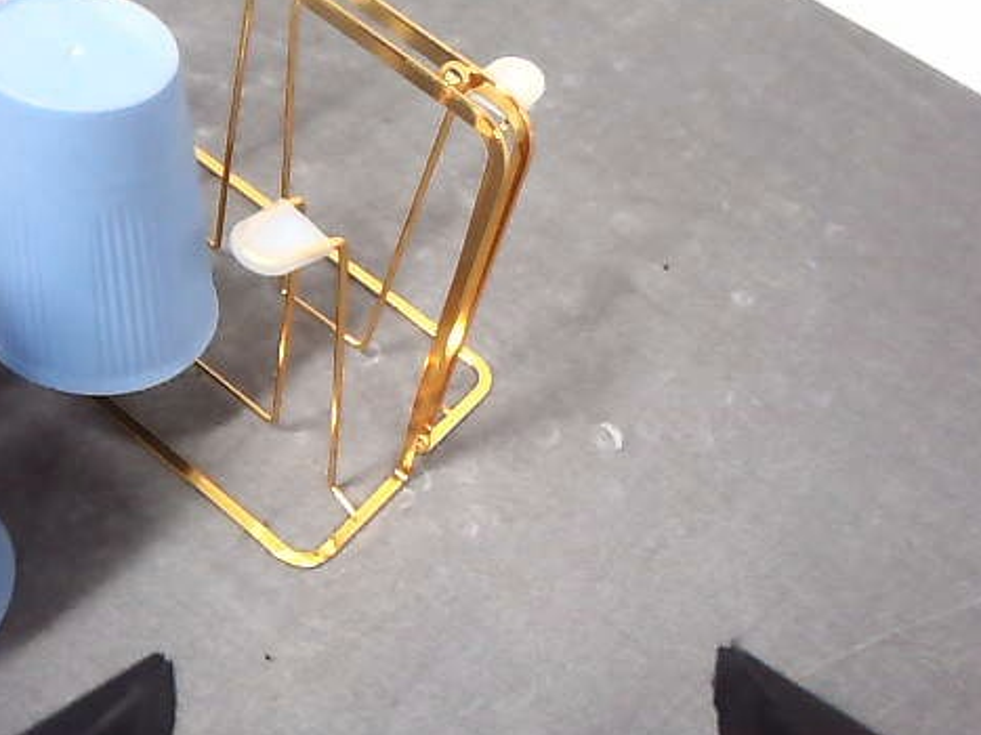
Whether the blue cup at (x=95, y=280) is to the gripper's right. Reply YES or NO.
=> NO
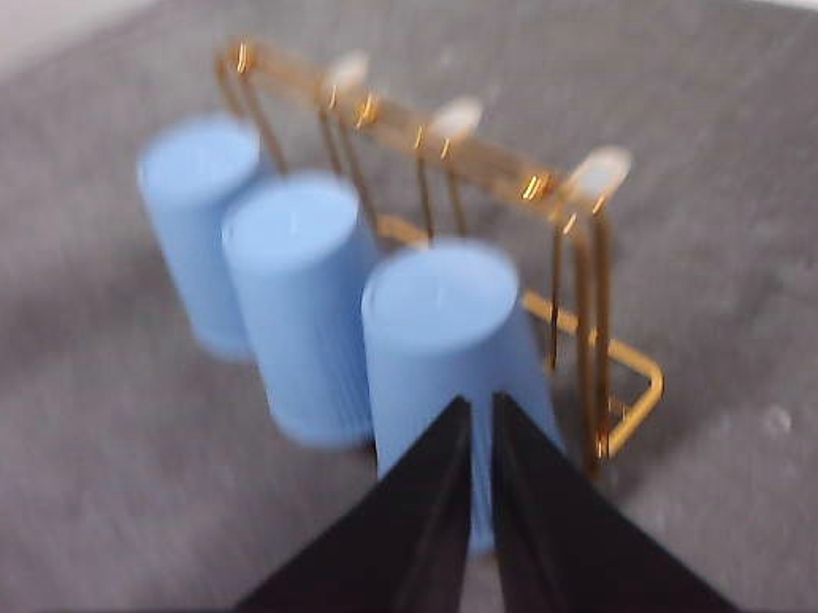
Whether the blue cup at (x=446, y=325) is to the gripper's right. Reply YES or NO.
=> NO
